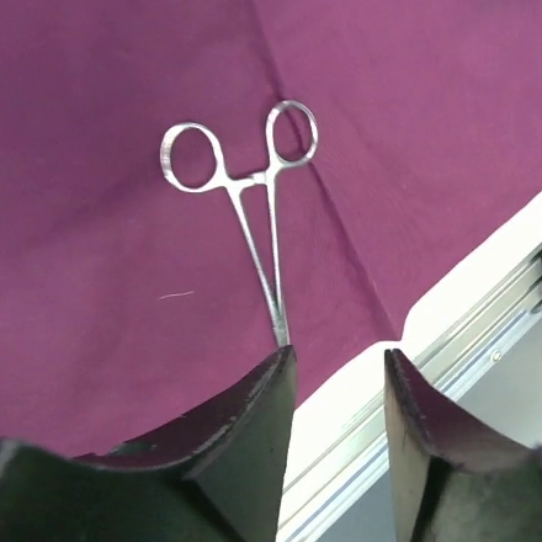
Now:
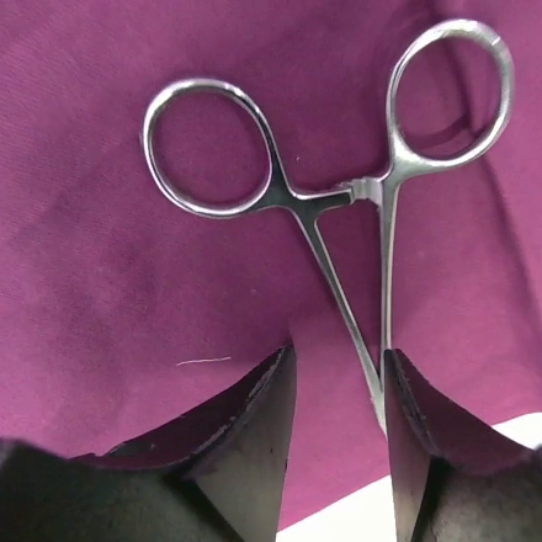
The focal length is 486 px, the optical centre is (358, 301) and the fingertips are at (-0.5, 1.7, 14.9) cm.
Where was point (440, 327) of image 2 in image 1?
[306, 272]
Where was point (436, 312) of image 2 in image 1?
[301, 261]
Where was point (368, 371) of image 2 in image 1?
[270, 302]
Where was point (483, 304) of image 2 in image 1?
[326, 257]
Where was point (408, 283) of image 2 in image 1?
[285, 238]
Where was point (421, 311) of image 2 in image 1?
[293, 259]
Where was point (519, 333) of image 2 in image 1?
[349, 276]
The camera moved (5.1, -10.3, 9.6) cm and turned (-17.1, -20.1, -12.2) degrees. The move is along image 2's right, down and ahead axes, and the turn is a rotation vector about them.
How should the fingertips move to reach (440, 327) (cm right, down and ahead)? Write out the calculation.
In image 1: (306, 272)
Lens distortion: small
Corrected for the turn = (306, 272) rotated by (17.1, 20.1, 12.2) degrees = (507, 123)
Shift in y = 123 - 327 = -204 px
Pixels from centre = 123 - 301 = -178 px
Depth = (focal length · move down - pixels from centre · move ahead) / shift = (486 · (-10.3) - (-178) · 9.6) / (-204) = (-5005.8 - (-1708.8)) / (-204) = -3297 / (-204) = 16.2 cm
Right of the camera = (x - centre x) · depth / focal length = (440 - 358) · 16.2 / 486 = 2.7 cm
Down from the camera = (y - centre y) · depth / focal length = (327 - 301) · 16.2 / 486 = 0.9 cm
From the fingertips = (right, down, depth) - fingertips = (2.7, 0.9, 16.2) - (-0.5, 1.7, 14.9) = (3.2, -0.8, 1.3) cm
Between the fingers? no
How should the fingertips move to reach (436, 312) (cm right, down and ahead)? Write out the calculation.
In image 1: (301, 261)
Lens distortion: small
Corrected for the turn = (301, 261) rotated by (17.1, 20.1, 12.2) degrees = (504, 110)
Shift in y = 110 - 312 = -202 px
Pixels from centre = 110 - 301 = -191 px
Depth = (focal length · move down - pixels from centre · move ahead) / shift = (486 · (-10.3) - (-191) · 9.6) / (-202) = (-5005.8 - (-1833.6)) / (-202) = -3172.2 / (-202) = 15.7 cm
Right of the camera = (x - centre x) · depth / focal length = (436 - 358) · 15.7 / 486 = 2.5 cm
Down from the camera = (y - centre y) · depth / focal length = (312 - 301) · 15.7 / 486 = 0.4 cm
From the fingertips = (right, down, depth) - fingertips = (2.5, 0.4, 15.7) - (-0.5, 1.7, 14.9) = (3.0, -1.3, 0.8) cm
Between the fingers? no
